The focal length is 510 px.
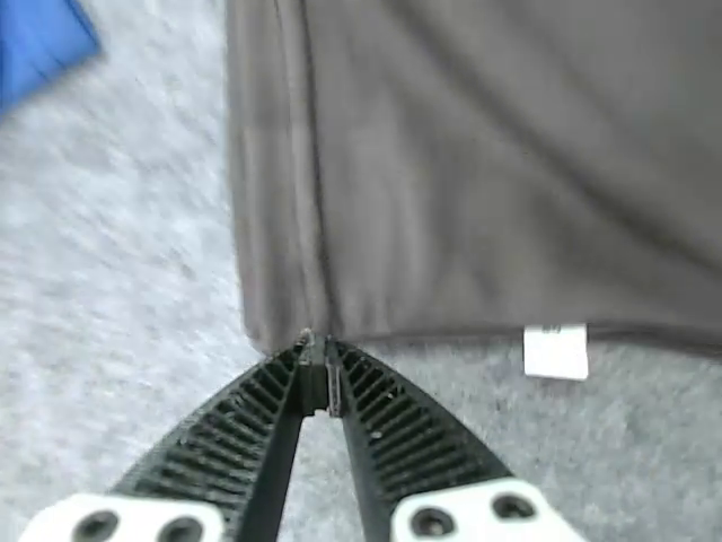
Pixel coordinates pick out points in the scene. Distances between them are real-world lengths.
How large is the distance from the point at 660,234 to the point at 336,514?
120 mm

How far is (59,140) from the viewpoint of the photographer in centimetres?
14.7

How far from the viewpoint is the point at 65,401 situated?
155 mm

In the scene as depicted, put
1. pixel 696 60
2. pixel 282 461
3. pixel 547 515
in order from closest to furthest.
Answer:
pixel 547 515
pixel 282 461
pixel 696 60

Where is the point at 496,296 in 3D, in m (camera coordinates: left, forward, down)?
(-0.041, 0.142, 0.008)

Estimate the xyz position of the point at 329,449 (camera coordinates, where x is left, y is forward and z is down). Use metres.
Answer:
(0.006, 0.150, 0.054)

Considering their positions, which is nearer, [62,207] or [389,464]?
[389,464]

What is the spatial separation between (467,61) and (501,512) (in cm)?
10.9

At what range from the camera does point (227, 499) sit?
7.8cm

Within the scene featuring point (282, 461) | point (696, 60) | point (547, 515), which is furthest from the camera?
point (696, 60)

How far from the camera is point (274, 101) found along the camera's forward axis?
141mm

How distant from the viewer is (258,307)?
0.14m

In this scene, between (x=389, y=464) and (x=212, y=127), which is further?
(x=212, y=127)

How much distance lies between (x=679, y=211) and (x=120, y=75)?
0.511 ft

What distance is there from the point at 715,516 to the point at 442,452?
0.11 m

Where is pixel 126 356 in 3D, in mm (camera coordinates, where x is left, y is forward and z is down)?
(66, 152, 27)

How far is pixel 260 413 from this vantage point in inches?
3.87

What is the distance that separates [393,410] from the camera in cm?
9.9

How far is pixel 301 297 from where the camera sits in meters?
0.14

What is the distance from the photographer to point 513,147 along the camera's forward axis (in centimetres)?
13.7

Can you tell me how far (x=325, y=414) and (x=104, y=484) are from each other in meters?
0.07

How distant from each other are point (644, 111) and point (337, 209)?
8.4 centimetres

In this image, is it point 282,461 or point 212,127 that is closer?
point 282,461
